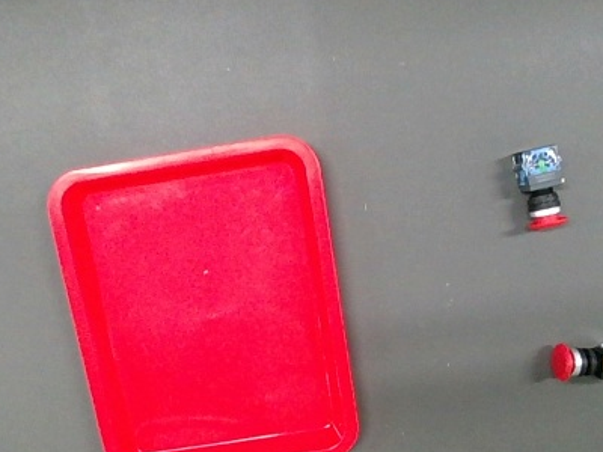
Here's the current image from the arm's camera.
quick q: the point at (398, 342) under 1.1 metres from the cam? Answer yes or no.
Yes

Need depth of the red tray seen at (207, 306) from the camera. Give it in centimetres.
It's 59.9 centimetres away.

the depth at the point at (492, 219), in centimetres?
Roughly 59.7 centimetres from the viewpoint.

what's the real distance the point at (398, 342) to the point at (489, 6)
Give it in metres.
I get 0.341 metres.

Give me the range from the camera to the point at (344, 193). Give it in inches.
23.3 inches or so.

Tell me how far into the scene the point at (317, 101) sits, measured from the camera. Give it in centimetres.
It's 58.4 centimetres away.

